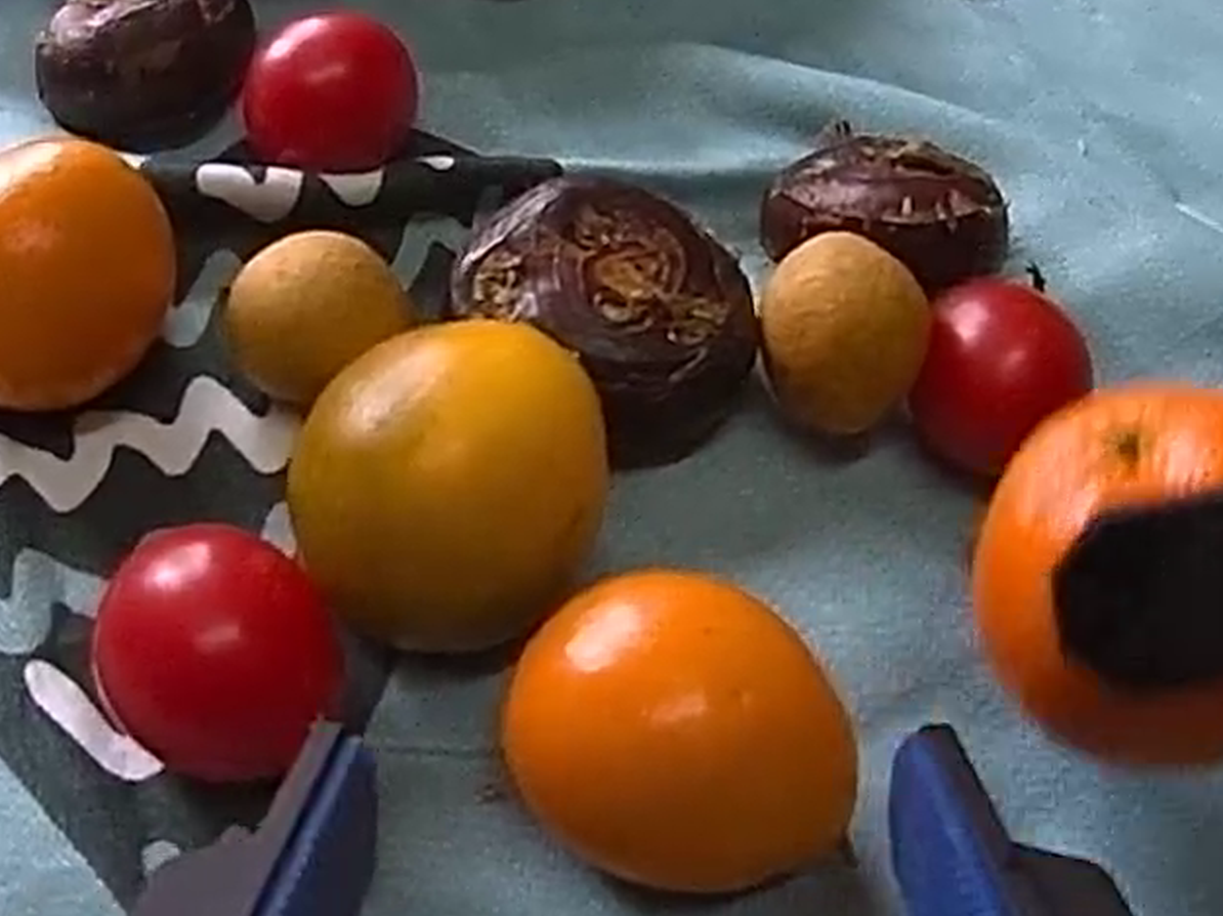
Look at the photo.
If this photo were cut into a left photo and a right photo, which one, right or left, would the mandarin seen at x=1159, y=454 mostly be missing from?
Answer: Left
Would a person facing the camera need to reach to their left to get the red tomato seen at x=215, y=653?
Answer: No
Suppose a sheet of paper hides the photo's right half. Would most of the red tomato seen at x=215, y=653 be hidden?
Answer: No
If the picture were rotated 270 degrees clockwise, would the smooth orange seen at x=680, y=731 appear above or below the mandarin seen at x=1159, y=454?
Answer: Below
